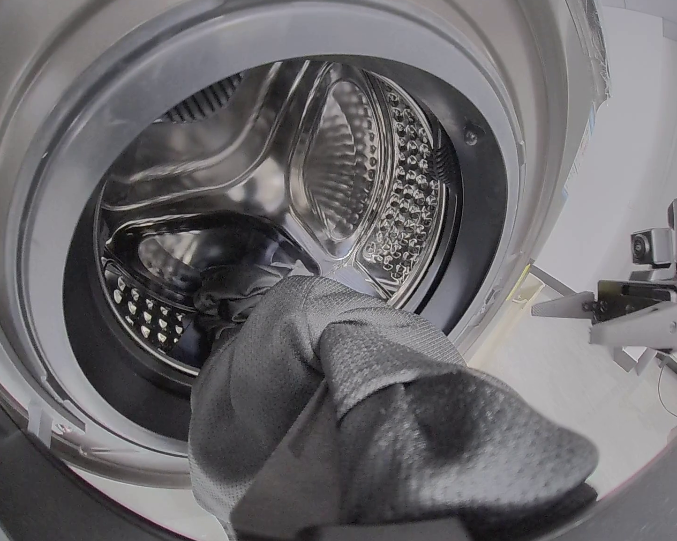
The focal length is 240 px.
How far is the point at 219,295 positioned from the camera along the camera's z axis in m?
0.294

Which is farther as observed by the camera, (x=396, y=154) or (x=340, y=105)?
(x=396, y=154)

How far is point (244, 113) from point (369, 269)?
13.88 inches

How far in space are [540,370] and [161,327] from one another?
4.183 ft

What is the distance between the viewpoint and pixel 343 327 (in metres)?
0.073

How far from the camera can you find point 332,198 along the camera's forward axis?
43.8cm

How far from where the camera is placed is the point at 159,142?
0.791 ft

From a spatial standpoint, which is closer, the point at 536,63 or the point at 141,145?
the point at 536,63

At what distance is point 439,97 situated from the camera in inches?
3.53

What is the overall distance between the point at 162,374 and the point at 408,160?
0.445 m

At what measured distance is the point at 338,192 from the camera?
0.441 metres

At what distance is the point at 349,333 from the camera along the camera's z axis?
69 millimetres

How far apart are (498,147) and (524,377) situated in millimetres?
1060

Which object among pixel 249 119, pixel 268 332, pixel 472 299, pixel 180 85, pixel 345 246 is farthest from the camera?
pixel 345 246

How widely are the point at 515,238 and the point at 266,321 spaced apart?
0.233 metres

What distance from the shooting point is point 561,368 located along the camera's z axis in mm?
825

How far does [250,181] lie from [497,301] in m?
0.366

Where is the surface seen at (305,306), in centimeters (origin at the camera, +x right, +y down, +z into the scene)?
(-1.1, 1.2, 8.1)

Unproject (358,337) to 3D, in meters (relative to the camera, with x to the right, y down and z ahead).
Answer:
(0.005, 0.018, 0.066)

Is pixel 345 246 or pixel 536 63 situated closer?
pixel 536 63

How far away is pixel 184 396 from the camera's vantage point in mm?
181

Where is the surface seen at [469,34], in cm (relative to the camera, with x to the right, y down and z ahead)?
(5.3, -9.6, 6.2)

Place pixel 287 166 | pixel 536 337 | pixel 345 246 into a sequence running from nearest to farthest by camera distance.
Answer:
pixel 287 166 → pixel 345 246 → pixel 536 337
